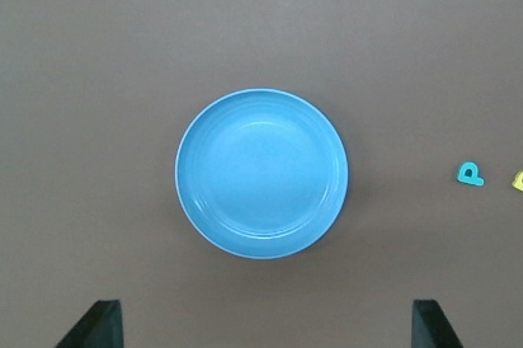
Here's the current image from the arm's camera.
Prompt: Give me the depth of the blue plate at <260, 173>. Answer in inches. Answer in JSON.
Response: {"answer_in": 22.9}

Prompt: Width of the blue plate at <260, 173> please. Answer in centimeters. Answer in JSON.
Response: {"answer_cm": 19.7}

